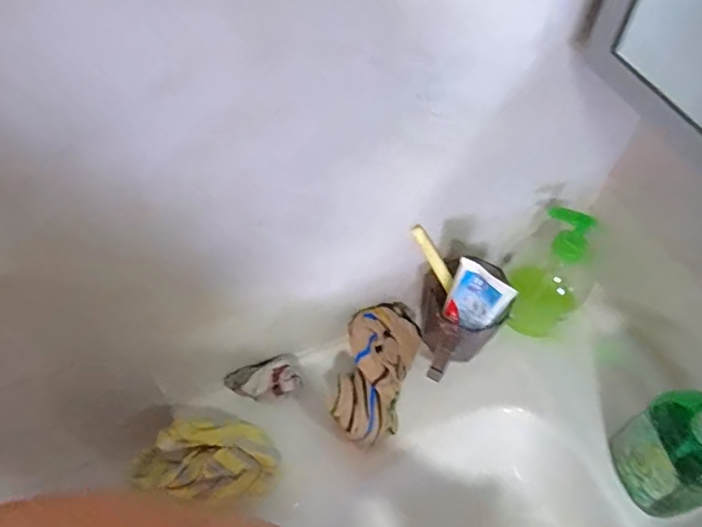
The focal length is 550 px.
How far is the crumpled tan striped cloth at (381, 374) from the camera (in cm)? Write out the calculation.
Opposite edges: (393, 301), (364, 446)
Physical span ≈ 14.6 cm
Span in pixels = √((393 − 364)² + (446 − 301)²) = 148 px
Distance = focal length × physical span ÷ span in pixels = 550 × 14.6 ÷ 148 = 54.3 cm
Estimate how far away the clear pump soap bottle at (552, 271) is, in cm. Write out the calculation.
Opposite edges: (591, 215), (516, 331)
Physical span ≈ 14.0 cm
Span in pixels = √((591 − 516)² + (331 − 215)²) = 138 px
Distance = focal length × physical span ÷ span in pixels = 550 × 14.0 ÷ 138 = 55.8 cm
